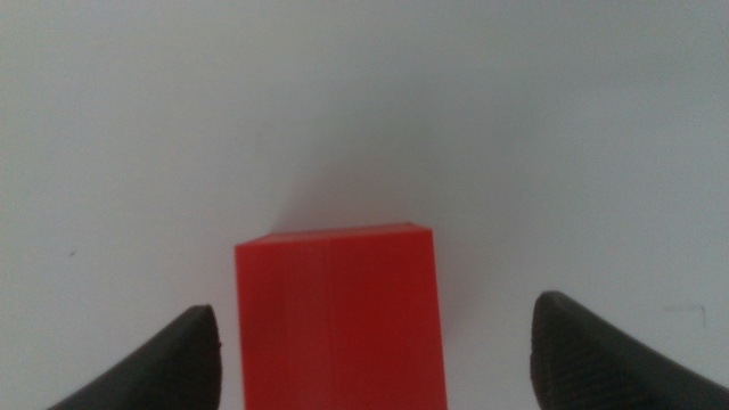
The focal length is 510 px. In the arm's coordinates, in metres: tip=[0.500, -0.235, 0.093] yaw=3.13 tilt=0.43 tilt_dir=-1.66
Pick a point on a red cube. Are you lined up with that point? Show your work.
Red cube: pixel (337, 292)
Where the gripper would land: (381, 317)
Error right in the image ≈ -0.012 m
Error up in the image ≈ 0.008 m
Image right, in the arm's axes = (cos(yaw), sin(yaw)) = (cos(3.13), sin(3.13)) = (-1.000, 0.012)
Image up, in the arm's axes = (-sin(yaw), cos(yaw)) = (-0.012, -1.000)
Move = error right × image right + error up × image up = -0.012 × (-1.000, 0.012) + 0.008 × (-0.012, -1.000) = (0.012, -0.008) m
Target = tip + move = (0.500, -0.235) + (0.012, -0.008) = (0.512, -0.243) m
Distance to move = √(0.012² + (-0.008)²) = 0.014 m
Lined up (within 0.02 m)? 0.014 < 0.02, so yes
